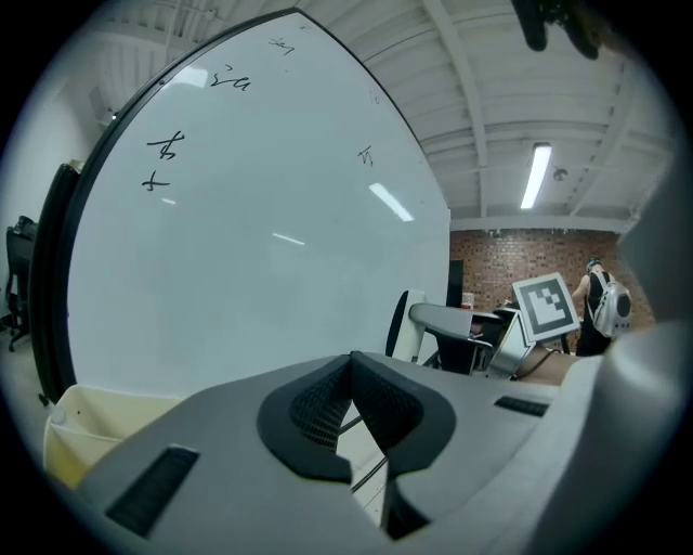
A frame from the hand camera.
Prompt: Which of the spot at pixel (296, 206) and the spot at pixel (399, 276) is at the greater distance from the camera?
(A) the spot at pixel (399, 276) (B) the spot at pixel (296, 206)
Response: A

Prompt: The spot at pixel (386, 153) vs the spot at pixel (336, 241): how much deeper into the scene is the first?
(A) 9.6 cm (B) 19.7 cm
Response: A

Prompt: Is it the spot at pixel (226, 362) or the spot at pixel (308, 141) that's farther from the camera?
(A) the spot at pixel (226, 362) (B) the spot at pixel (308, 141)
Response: B

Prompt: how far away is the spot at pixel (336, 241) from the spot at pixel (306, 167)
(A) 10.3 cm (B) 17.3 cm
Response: A

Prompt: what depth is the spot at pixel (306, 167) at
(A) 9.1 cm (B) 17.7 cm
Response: B

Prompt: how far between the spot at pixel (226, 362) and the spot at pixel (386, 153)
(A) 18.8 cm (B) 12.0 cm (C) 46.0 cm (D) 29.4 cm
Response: C

